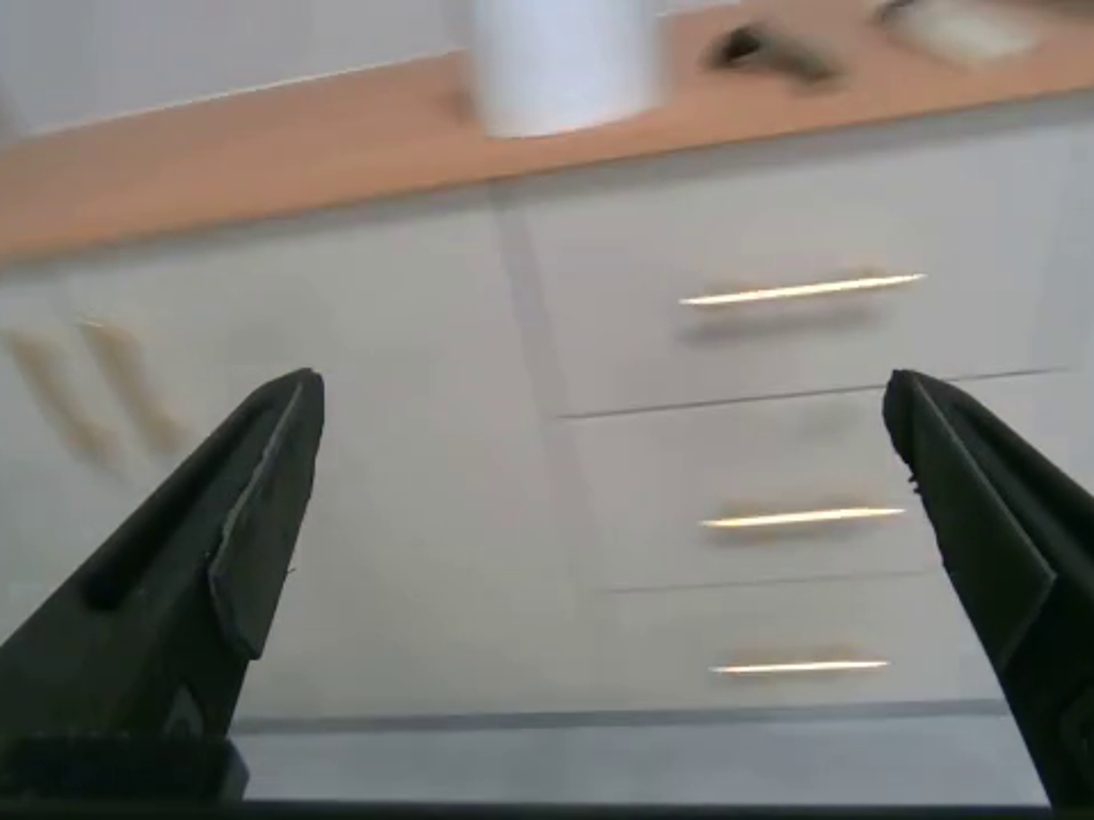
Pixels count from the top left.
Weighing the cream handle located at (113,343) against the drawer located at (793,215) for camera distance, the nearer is the drawer.
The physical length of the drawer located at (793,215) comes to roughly 36.6 cm.
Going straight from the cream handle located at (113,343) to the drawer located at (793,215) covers 56.3 cm.
